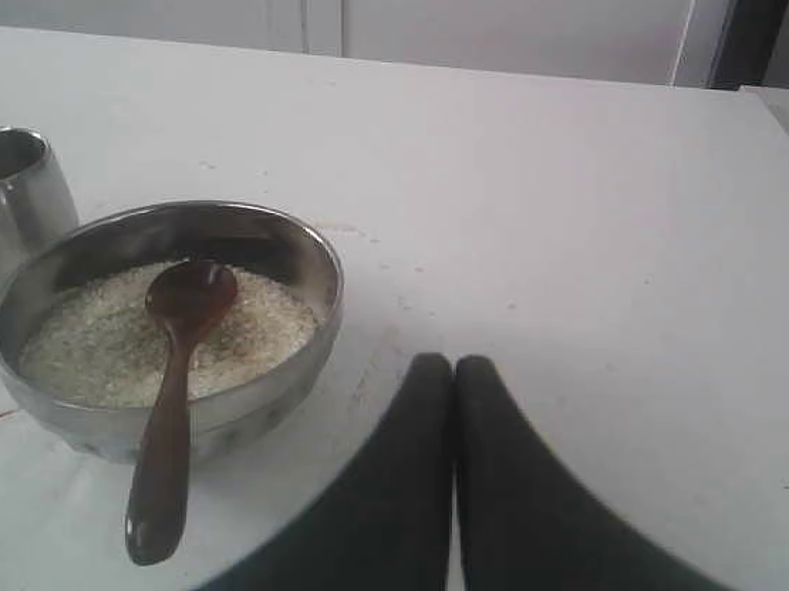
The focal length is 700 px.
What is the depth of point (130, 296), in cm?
32.4
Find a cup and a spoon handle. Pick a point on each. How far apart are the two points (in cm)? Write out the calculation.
Cup: pixel (33, 203), depth ≈ 36.8 cm
Spoon handle: pixel (157, 506), depth ≈ 20.1 cm
Difference in the image plane ≈ 16.0 cm
Depth difference = 36.8 − 20.1 = 16.7 cm
Straight-line distance = √(difference in the image plane² + depth difference²) = √(16.0² + 16.7²) = 23.1 cm
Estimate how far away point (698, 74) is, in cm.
111.1
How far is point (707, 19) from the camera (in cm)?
106.1
